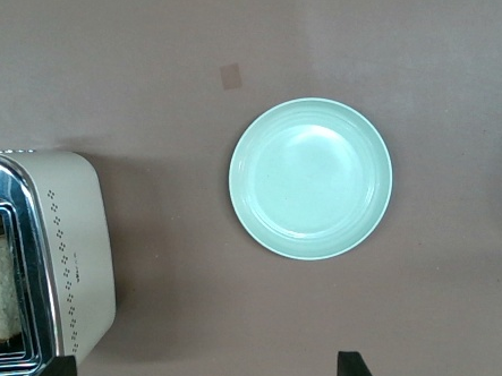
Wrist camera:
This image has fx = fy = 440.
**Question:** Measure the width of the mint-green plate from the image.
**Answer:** About 19.9 cm

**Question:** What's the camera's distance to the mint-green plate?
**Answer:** About 55.2 cm

